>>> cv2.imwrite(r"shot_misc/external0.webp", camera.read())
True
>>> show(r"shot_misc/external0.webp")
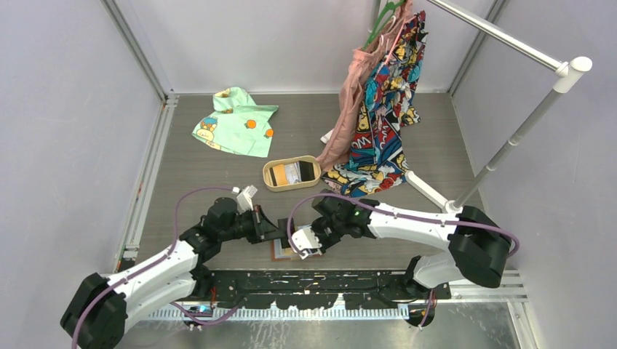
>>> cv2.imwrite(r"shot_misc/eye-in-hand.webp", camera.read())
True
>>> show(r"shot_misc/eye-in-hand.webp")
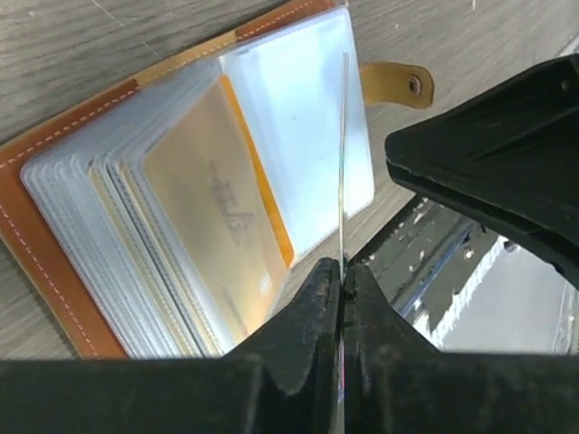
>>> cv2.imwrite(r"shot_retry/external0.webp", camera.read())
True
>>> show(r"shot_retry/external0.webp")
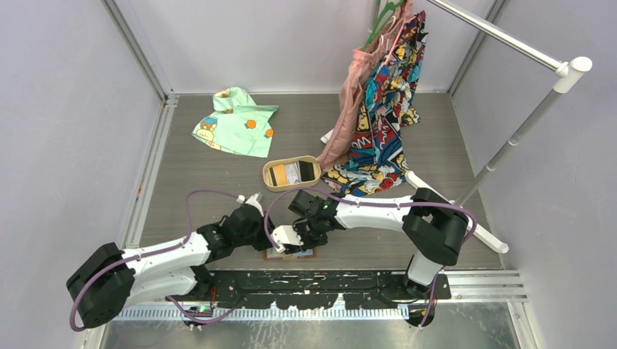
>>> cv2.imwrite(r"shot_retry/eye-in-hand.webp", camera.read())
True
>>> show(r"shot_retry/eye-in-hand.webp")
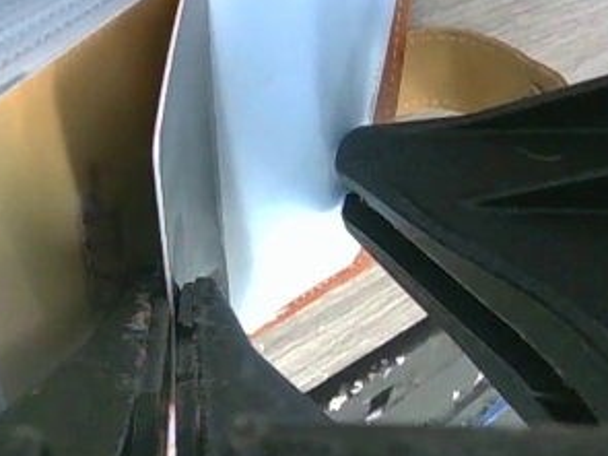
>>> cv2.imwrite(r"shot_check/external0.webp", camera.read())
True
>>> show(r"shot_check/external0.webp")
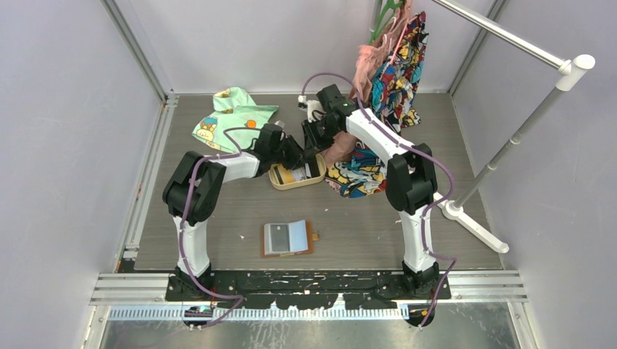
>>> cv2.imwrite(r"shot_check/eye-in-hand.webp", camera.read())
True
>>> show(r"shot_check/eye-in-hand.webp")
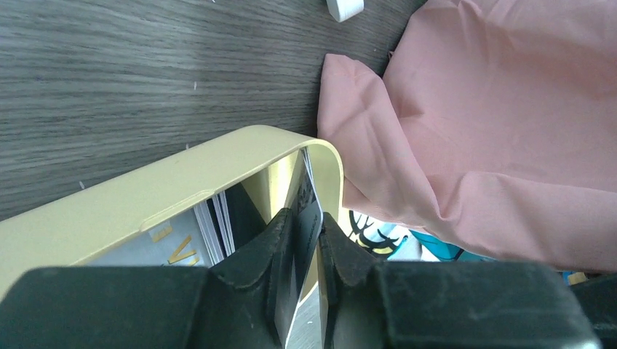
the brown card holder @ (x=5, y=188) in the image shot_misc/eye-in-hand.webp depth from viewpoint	146 millimetres
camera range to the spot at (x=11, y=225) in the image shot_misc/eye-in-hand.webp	148 millimetres
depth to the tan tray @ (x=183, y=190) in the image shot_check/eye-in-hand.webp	103 millimetres
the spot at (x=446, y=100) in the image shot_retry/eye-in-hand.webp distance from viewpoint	223 millimetres
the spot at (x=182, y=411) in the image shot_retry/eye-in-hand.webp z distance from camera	89 millimetres
